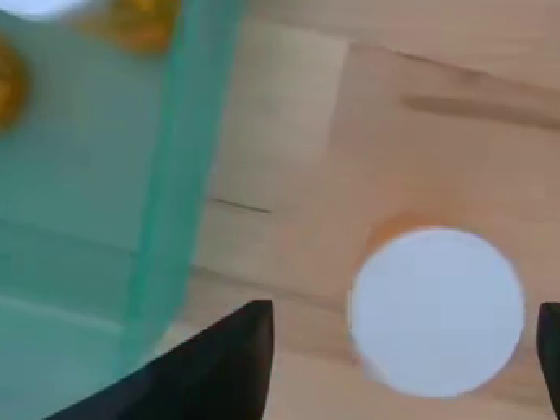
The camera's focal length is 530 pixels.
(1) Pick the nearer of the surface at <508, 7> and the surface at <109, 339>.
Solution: the surface at <508, 7>
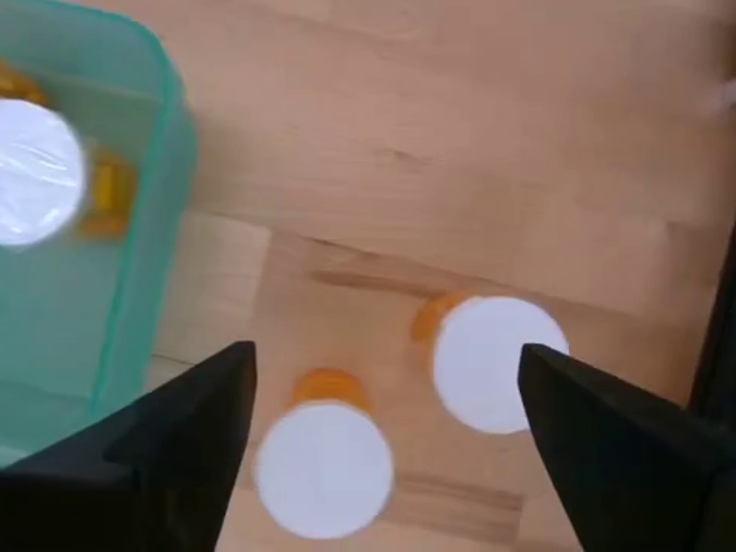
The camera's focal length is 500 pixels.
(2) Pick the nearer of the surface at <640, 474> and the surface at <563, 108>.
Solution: the surface at <640, 474>
